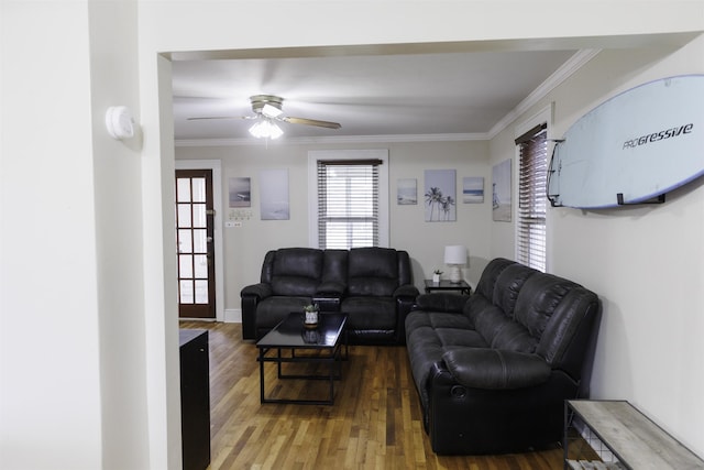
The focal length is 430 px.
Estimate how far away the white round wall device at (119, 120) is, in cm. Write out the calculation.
Edges: (120, 105), (120, 139)
True span ≈ 11.2 cm
Span in the image = 139 − 105 = 34 px
Depth = focal length × true span ÷ span in the image = 430 × 11.2 ÷ 34 = 141.6 cm
